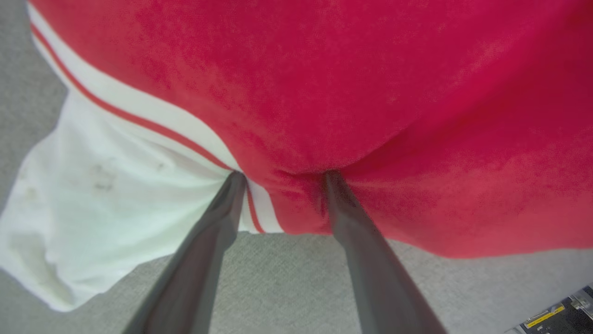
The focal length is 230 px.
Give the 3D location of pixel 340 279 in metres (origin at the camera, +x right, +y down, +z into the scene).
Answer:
(0.021, 0.057, 0.106)

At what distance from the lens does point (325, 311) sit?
11.6 centimetres

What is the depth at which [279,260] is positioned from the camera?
102mm

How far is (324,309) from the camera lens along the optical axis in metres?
0.115

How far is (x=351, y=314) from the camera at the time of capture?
11.7cm

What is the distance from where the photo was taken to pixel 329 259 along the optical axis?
101mm

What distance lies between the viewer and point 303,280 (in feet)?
0.350

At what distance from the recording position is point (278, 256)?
101mm

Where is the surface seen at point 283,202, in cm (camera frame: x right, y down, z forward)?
(-0.5, 1.9, 9.8)

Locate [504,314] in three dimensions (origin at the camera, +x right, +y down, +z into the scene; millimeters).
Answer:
(126, 95, 127)

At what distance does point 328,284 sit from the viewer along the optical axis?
0.107 m

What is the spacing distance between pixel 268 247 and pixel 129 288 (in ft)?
0.270

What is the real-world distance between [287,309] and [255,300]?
1.7cm

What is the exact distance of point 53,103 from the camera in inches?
3.45
